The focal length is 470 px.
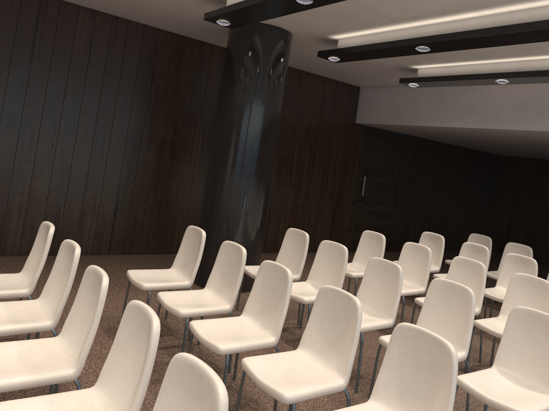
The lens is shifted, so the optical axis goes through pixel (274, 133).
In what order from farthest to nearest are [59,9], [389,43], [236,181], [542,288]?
[59,9] → [236,181] → [389,43] → [542,288]

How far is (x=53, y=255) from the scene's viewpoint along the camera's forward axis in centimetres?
586

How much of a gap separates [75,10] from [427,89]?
542 cm

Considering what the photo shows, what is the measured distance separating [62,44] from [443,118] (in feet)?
18.4

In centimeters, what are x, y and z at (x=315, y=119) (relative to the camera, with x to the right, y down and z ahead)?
(73, -25, 834)

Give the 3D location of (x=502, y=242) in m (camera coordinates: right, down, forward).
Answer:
(5.73, 2.76, 11.81)

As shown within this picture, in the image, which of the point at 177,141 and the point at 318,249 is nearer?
the point at 318,249

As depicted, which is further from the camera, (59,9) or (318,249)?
(59,9)

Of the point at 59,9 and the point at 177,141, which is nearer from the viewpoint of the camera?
the point at 59,9

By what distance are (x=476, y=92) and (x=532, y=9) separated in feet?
10.8

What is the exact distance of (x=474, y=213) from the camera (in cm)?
1159

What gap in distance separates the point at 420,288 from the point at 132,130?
4.11m

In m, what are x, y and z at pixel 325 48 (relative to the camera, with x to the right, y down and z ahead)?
(0.69, -1.14, 6.34)

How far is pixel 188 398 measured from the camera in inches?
64.0

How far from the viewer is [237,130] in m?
5.46

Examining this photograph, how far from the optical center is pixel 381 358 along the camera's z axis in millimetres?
4142

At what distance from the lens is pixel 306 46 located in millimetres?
6335

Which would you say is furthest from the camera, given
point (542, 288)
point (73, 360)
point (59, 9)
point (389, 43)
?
point (59, 9)

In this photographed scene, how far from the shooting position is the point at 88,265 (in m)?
5.68

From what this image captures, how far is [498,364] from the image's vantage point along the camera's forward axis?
10.00ft

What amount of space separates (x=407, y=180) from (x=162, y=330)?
7.06 metres

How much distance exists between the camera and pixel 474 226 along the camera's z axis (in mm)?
11609

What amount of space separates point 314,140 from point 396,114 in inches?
58.5
